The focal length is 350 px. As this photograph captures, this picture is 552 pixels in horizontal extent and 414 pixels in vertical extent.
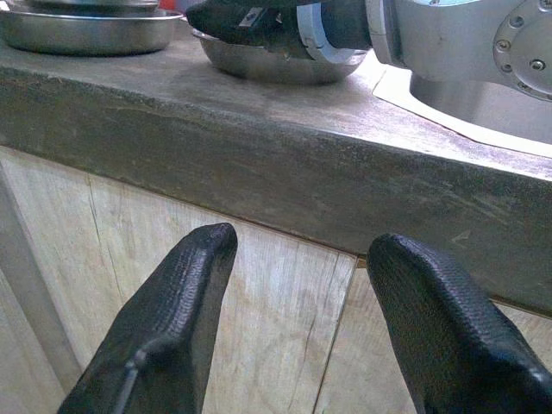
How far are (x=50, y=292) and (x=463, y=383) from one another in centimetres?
64.3

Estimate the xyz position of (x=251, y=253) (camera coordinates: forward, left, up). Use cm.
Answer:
(31.1, 2.3, -4.0)

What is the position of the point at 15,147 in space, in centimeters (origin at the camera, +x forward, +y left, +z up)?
(32.1, 24.2, 5.6)

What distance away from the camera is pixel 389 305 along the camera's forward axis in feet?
0.295

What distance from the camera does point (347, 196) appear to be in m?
0.218

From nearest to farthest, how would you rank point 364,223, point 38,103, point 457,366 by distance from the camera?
point 457,366 < point 364,223 < point 38,103

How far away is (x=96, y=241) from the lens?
41.8 cm

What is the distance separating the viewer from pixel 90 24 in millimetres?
314

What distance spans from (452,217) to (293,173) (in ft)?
0.318

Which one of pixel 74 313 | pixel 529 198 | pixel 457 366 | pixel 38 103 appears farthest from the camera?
pixel 74 313

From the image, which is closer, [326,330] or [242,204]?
[242,204]

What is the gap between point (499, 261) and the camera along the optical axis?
207 mm

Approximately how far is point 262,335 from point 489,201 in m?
0.289

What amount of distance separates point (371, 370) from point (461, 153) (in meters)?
0.254

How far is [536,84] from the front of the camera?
17.1 cm

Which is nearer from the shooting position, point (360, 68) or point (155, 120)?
point (155, 120)

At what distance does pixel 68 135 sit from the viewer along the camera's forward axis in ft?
0.923

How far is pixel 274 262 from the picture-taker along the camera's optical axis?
1.009 ft

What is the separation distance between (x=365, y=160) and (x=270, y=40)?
0.373ft

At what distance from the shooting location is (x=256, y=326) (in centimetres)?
38.9

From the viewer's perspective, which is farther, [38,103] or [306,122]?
[38,103]

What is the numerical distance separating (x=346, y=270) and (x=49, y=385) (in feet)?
2.057

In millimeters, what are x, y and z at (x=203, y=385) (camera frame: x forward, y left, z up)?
(71, 15, -36)
